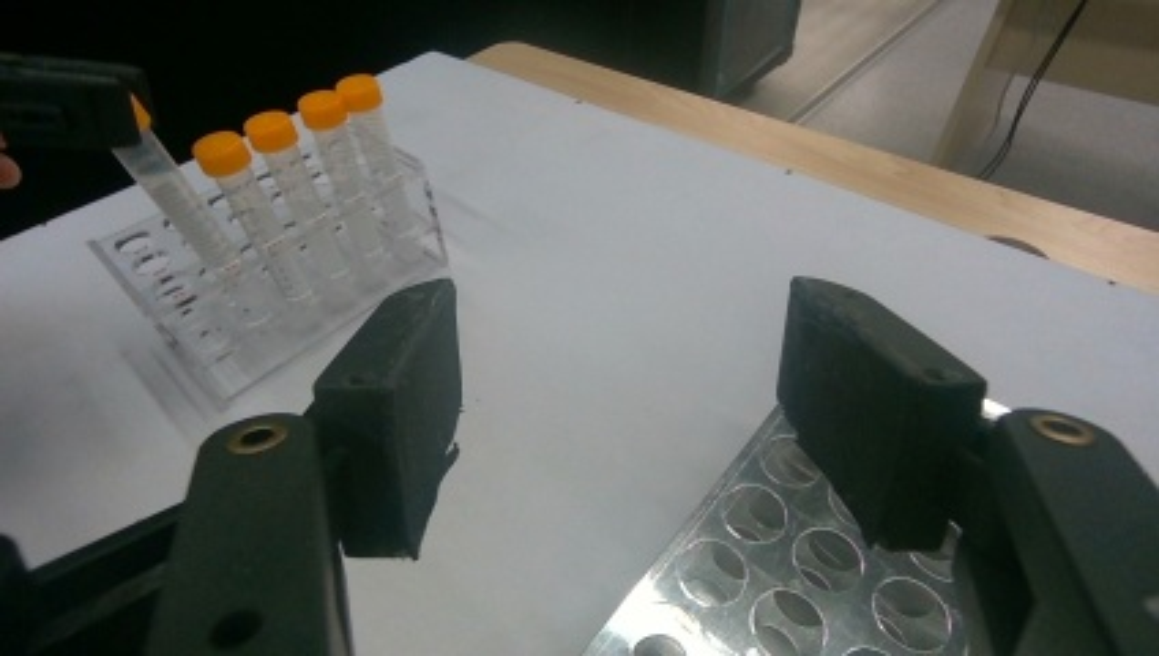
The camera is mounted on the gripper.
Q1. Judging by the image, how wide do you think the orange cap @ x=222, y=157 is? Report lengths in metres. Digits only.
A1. 0.020

